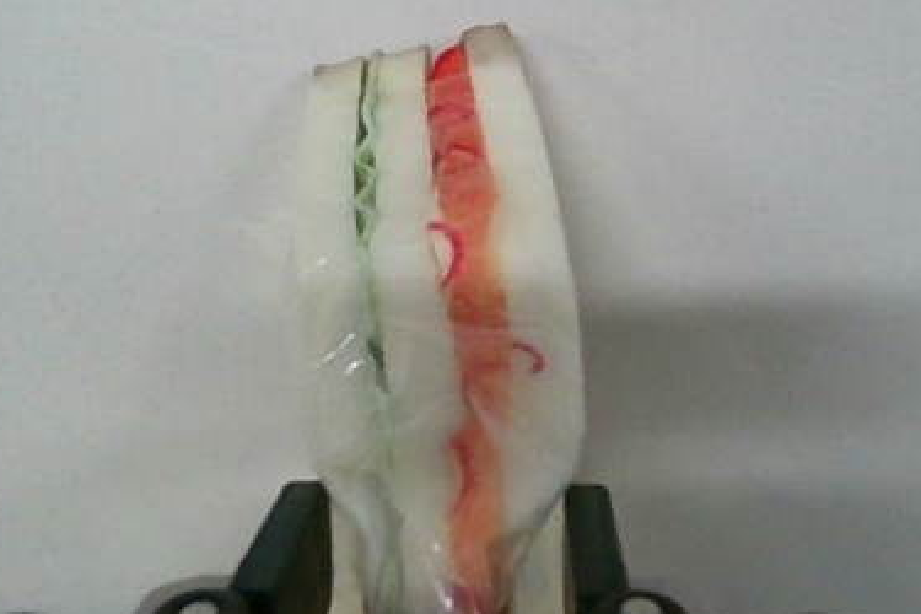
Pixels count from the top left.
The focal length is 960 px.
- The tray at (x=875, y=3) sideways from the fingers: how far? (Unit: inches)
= right: 3.8
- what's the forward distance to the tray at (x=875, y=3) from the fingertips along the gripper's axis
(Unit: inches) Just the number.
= 2.9
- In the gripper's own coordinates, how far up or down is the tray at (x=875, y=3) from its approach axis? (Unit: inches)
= up: 3.7
